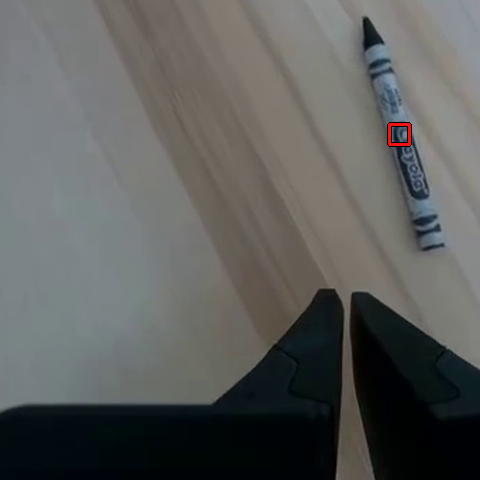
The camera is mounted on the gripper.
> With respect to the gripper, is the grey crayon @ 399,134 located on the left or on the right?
right
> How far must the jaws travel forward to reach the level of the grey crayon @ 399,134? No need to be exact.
0.07 m
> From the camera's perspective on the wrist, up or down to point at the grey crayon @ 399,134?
up
